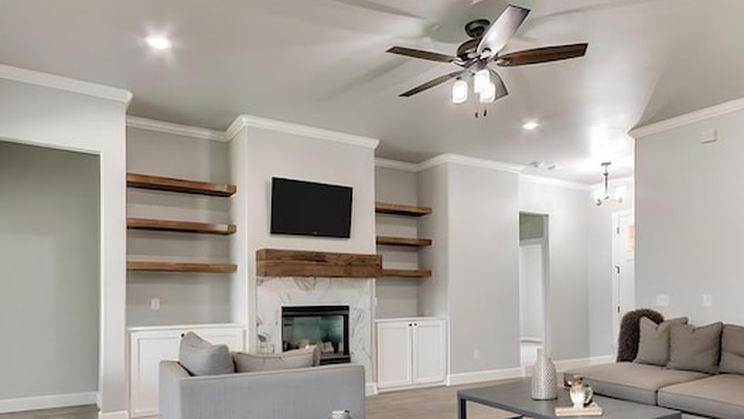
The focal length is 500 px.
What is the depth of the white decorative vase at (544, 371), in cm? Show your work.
Opposite edges: (543, 348), (543, 400)
Real span ≈ 36.4 cm
Apparent span = 400 - 348 = 52 px
Distance = focal length × real span / apparent span = 500 × 36.4 / 52 = 350.0 cm
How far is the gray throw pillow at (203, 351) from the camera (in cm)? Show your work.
Opposite edges: (178, 356), (232, 356)
Real span ≈ 28.3 cm
Apparent span = 232 - 178 = 54 px
Distance = focal length × real span / apparent span = 500 × 28.3 / 54 = 262.0 cm
